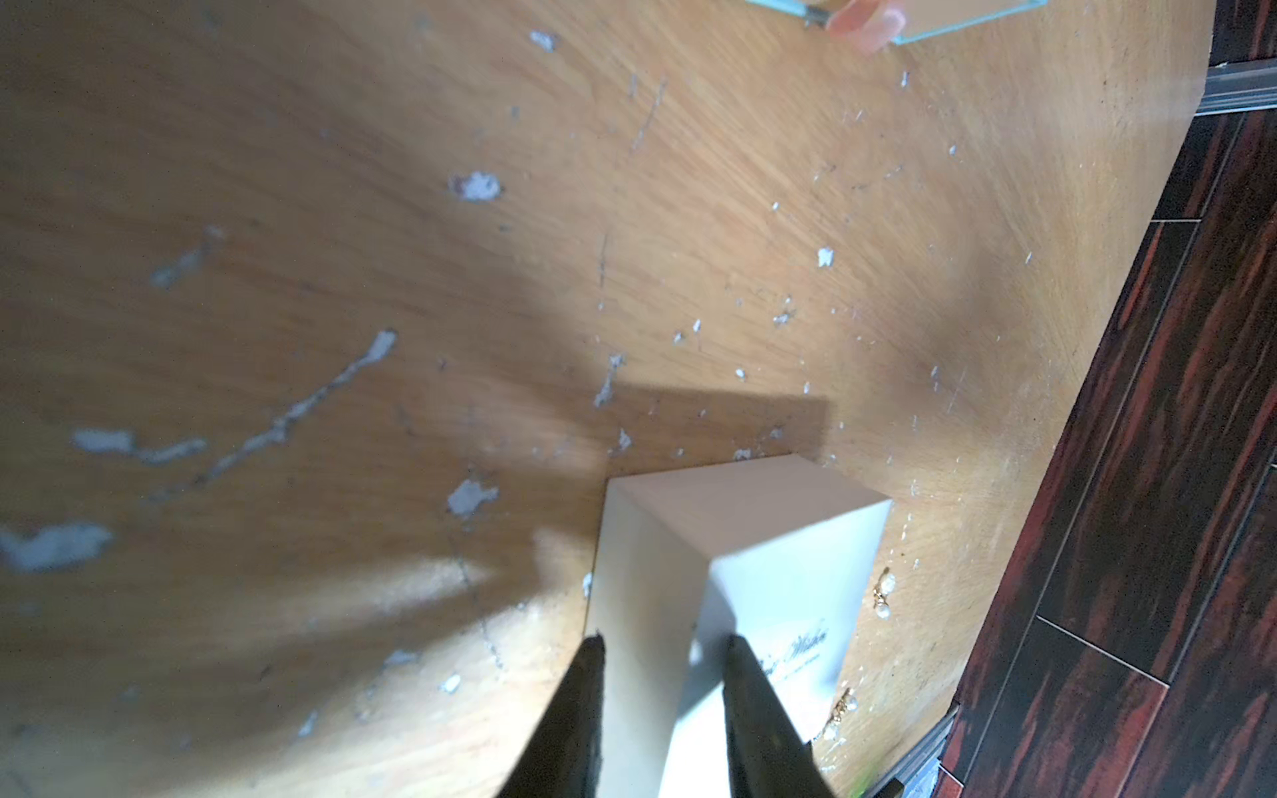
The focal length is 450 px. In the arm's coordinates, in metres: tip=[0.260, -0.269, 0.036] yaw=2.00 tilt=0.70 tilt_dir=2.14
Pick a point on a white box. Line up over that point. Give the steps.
White box: pixel (725, 538)
Spot straight below the gripper: (648, 653)
Gap right in the image: about 0.014 m
Gap up in the image: about 0.024 m
Image right, in the arm's axes = (cos(yaw), sin(yaw)) = (cos(2.00), sin(2.00)) = (-0.416, 0.909)
Image up, in the arm's axes = (-sin(yaw), cos(yaw)) = (-0.909, -0.416)
Move = gap right * image right + gap up * image up = 0.014 * (-0.416, 0.909) + 0.024 * (-0.909, -0.416) = (-0.028, 0.003) m
Goal = tip + move = (0.260, -0.269) + (-0.028, 0.003) = (0.232, -0.266) m
Length of the move = sqrt((-0.028)^2 + 0.003^2) = 0.028 m
Lined up to begin with (within 0.02 m)? 0.028 >= 0.02, so no
